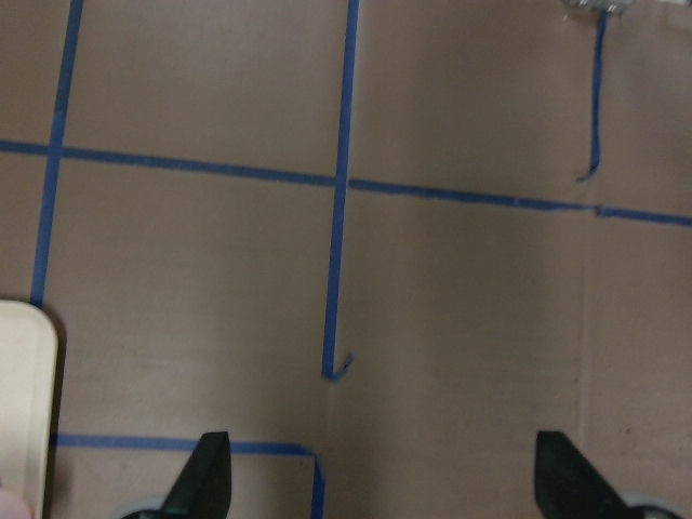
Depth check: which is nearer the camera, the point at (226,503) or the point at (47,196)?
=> the point at (226,503)
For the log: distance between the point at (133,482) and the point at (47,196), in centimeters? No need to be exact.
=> about 25 centimeters
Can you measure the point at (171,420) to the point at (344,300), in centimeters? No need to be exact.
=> about 17 centimeters
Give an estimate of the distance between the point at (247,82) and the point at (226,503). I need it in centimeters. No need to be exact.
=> about 38 centimeters
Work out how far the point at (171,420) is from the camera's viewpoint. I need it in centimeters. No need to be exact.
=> about 41 centimeters
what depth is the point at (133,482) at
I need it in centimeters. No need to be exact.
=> about 41 centimeters
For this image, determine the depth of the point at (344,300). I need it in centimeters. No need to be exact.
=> about 44 centimeters
